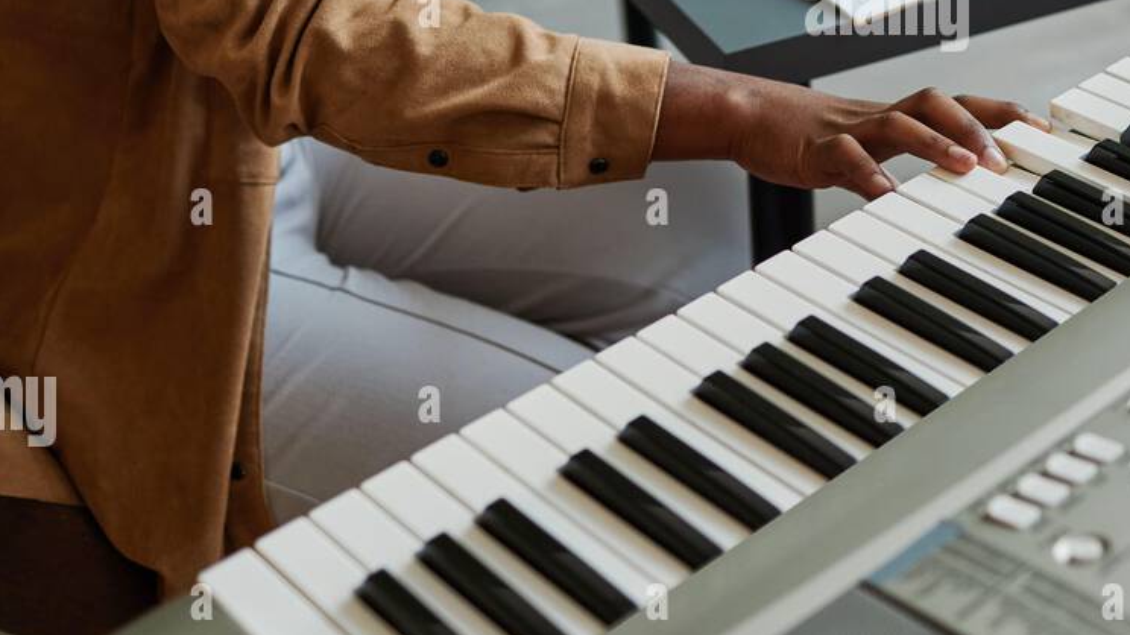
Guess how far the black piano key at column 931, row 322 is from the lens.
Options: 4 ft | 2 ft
4 ft
